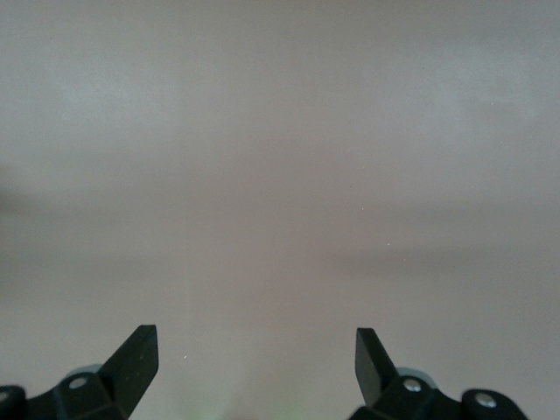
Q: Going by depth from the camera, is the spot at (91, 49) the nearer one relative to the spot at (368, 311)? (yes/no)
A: yes
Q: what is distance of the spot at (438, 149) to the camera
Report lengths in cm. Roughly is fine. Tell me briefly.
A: Approximately 56 cm.
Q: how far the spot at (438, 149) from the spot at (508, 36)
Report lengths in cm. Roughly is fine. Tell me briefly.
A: Around 20 cm, point to point.
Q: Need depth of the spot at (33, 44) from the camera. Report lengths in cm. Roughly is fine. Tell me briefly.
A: It's about 52 cm away.
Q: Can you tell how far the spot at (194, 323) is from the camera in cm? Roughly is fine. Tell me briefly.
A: Its depth is about 62 cm.
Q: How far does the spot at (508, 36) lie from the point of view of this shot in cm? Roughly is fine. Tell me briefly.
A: Somewhere near 52 cm.
